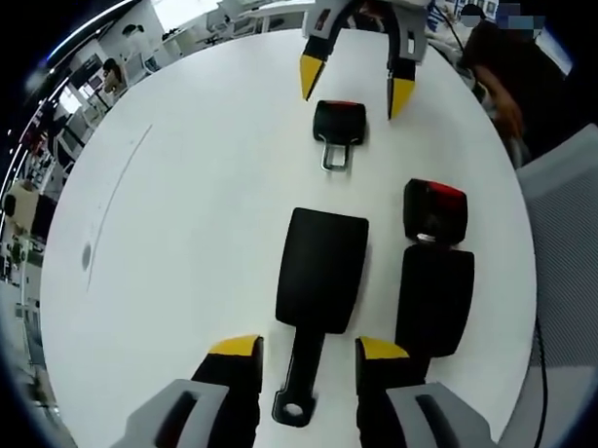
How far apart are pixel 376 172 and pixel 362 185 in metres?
0.020

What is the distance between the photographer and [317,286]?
0.113 metres

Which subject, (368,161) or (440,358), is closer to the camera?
(440,358)

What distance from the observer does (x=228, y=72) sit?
28.2 cm

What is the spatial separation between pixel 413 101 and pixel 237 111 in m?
0.225

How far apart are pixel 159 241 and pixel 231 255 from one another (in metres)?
0.087

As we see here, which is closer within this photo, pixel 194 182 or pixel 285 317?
pixel 285 317

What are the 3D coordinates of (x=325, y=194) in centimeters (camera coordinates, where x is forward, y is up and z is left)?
(16.6, 2.4, -2.2)

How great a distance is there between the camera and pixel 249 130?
0.205m

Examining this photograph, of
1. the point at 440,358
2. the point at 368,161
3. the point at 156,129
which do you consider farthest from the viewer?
the point at 156,129

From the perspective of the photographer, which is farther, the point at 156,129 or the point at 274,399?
the point at 156,129

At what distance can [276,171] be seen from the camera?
0.180 m

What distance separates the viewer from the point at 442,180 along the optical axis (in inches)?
6.29

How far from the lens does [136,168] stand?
0.220 meters

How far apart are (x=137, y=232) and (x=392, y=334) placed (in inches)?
10.40

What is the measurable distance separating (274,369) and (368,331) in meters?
0.074

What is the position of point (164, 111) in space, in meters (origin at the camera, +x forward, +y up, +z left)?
(0.268, 0.203, 0.238)

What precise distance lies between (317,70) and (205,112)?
16.6 cm

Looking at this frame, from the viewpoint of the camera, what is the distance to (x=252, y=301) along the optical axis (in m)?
0.142

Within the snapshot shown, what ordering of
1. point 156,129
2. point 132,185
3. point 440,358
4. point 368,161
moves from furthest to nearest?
point 156,129
point 132,185
point 368,161
point 440,358

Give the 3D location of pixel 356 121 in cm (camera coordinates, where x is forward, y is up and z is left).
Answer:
(16.6, 9.4, -5.1)

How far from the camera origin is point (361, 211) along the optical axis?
0.157m

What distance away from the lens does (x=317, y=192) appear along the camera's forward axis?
0.167m
